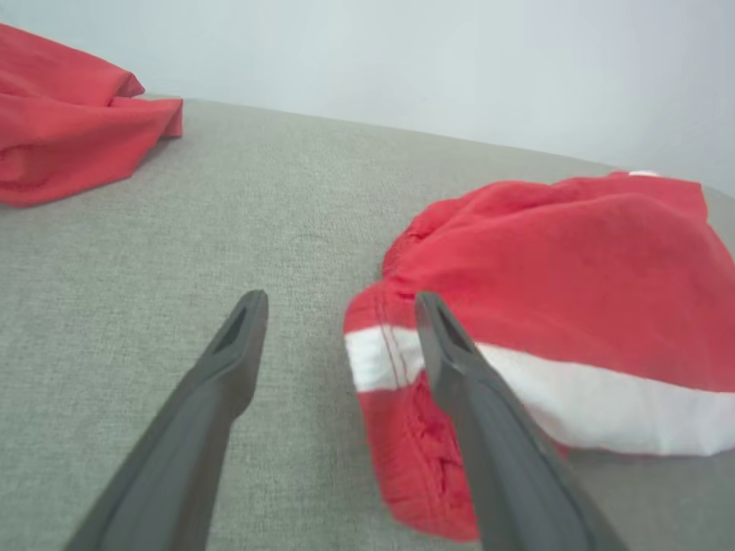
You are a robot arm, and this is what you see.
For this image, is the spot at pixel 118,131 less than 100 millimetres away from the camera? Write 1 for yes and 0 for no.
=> 0
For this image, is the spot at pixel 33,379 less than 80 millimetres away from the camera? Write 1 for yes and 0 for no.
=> 0
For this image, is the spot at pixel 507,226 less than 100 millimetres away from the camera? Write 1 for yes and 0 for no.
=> 0
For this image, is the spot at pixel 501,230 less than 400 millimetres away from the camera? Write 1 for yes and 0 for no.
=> 1
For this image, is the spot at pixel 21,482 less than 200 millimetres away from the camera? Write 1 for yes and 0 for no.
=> 1
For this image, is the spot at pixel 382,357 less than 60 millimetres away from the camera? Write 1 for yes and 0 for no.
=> 0
